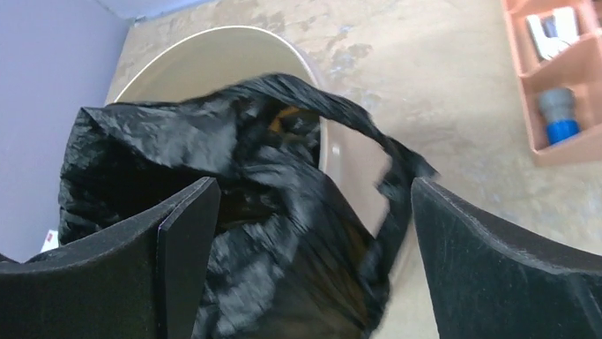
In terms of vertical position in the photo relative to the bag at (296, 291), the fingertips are further up.
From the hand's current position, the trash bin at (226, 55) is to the left.
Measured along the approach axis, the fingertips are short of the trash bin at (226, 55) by 6.7 inches.
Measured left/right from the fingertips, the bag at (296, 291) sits 0.4 inches left.
